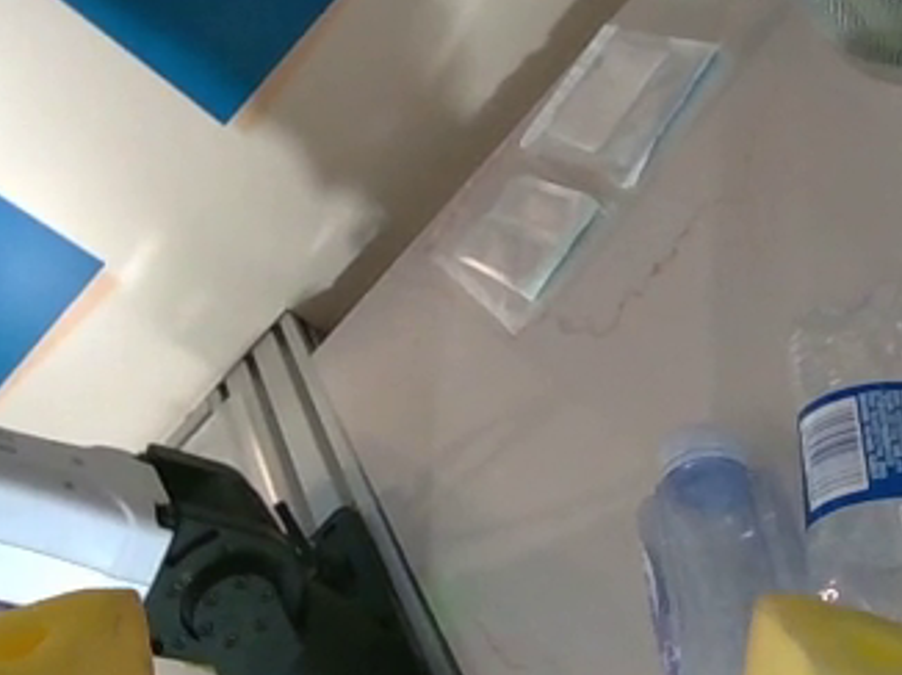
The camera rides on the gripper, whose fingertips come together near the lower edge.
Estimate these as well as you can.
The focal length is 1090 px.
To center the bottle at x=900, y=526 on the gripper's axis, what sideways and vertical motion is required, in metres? right 0.138 metres and down 0.147 metres
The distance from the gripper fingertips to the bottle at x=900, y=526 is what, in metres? 0.275 metres
